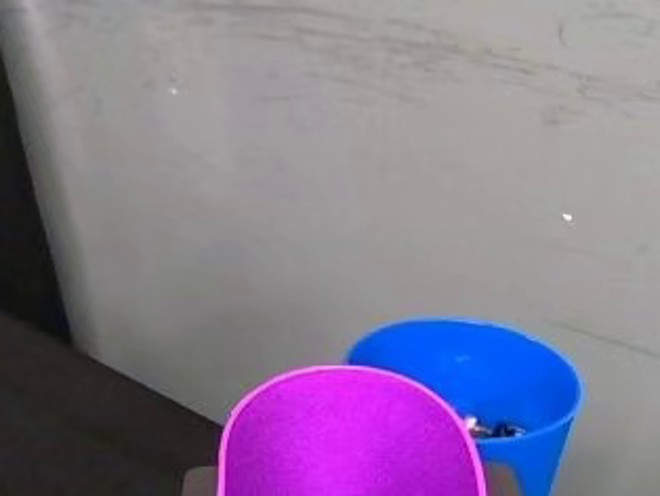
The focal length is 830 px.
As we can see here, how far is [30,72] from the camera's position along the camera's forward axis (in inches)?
37.02

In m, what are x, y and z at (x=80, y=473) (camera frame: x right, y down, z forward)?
(-0.136, 0.123, 0.446)

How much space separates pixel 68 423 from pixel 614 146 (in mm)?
382

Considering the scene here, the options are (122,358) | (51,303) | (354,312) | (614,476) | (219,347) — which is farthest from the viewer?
(122,358)

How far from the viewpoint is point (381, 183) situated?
679 mm

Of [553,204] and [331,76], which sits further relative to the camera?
[331,76]

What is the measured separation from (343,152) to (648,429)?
31.6 centimetres

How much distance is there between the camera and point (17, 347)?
0.550m

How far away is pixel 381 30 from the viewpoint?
61.5cm

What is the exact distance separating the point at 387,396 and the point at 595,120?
426mm

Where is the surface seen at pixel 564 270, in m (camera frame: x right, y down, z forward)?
(0.168, 0.016, 0.604)

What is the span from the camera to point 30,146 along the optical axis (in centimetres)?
98.4

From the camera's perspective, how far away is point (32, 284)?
975 mm

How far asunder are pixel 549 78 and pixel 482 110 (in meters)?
0.057

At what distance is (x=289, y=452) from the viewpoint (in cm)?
16.7

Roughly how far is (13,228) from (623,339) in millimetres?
662

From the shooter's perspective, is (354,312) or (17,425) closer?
(17,425)

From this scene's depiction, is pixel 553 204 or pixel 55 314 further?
pixel 55 314

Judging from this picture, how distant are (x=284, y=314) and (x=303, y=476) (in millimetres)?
667

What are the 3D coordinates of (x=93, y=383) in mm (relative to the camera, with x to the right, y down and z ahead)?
(-148, 85, 512)

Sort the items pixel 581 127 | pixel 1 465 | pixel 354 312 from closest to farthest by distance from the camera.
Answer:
1. pixel 1 465
2. pixel 581 127
3. pixel 354 312

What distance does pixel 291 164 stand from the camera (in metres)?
0.737

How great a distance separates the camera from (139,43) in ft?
2.628
